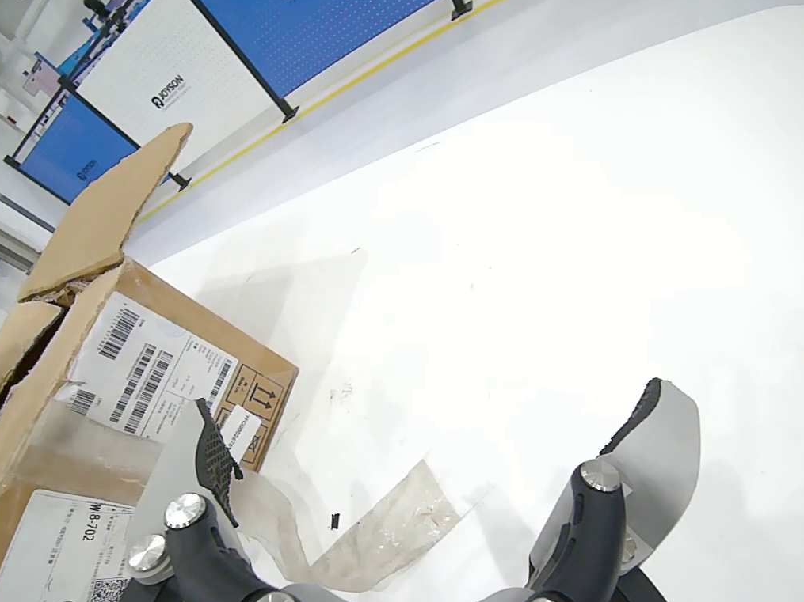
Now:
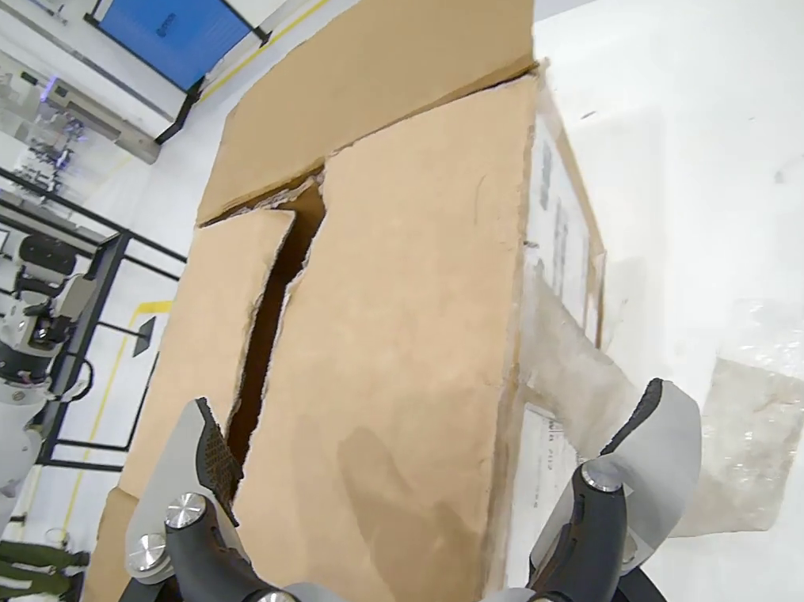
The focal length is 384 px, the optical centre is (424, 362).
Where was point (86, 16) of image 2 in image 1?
[7, 158]
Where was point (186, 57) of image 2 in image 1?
hidden
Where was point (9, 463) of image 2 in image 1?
out of view
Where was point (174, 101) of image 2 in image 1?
hidden
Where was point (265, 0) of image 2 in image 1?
[187, 150]
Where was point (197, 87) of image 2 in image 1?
hidden
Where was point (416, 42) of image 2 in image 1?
[142, 204]
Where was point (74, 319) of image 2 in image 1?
out of view
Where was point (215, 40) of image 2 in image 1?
hidden
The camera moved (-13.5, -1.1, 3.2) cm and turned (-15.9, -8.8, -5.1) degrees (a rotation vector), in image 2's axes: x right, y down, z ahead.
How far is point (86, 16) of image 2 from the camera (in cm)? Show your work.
Same point in image 1: (7, 158)
Lens distortion: too large to triangulate
Depth by eye ≈ 296.5 cm
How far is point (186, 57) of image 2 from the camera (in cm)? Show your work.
Same point in image 1: hidden, so can't triangulate
Depth by eye ≈ 336.7 cm
